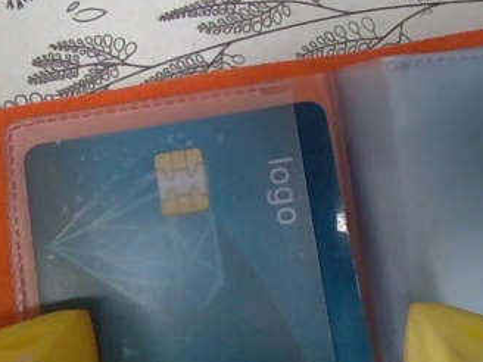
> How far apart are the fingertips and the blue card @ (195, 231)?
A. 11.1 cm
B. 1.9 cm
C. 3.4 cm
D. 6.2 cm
B
